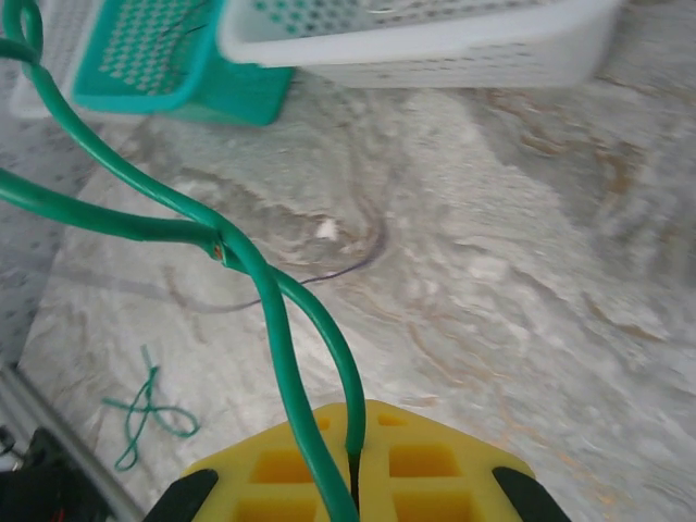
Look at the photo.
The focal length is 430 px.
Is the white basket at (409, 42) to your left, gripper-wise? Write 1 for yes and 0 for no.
0
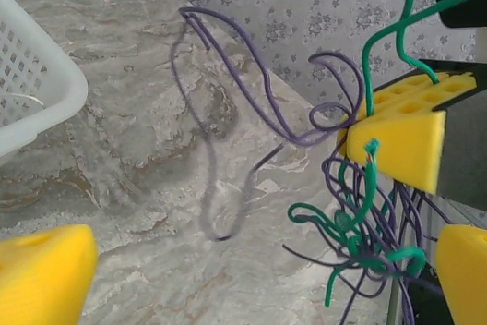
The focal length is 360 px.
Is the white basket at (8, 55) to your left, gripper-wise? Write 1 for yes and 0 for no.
1
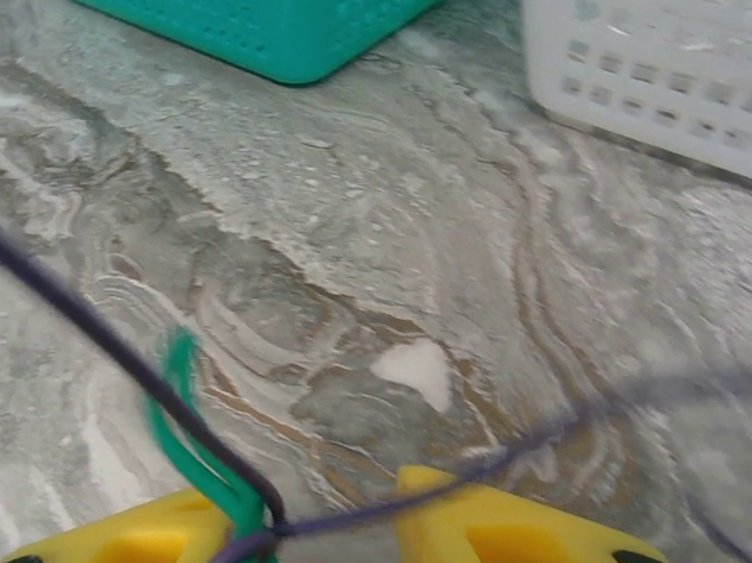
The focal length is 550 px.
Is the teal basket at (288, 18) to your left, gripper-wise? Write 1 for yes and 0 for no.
1
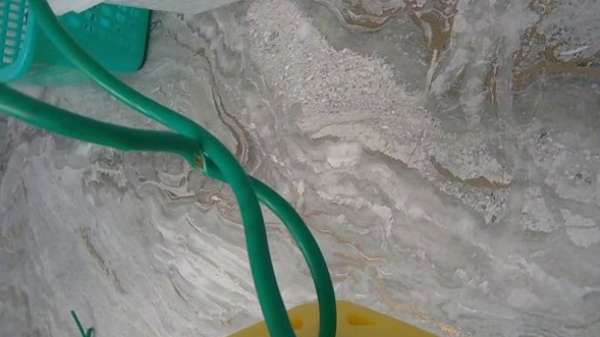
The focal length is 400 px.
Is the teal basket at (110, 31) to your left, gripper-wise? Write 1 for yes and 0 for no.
1
